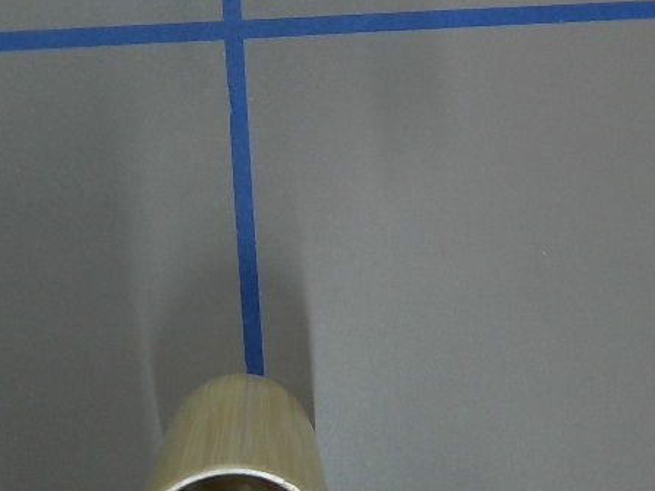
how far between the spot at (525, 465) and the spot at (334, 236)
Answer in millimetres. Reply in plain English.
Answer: From the spot at (525, 465) to the spot at (334, 236) it is 168 mm.
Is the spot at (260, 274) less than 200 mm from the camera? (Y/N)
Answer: N
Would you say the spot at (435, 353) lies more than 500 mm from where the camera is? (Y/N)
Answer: N
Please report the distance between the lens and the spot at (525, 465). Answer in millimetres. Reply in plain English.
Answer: The z-distance from the camera to the spot at (525, 465) is 390 mm.
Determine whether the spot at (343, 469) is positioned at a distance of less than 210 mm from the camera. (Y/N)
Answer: N
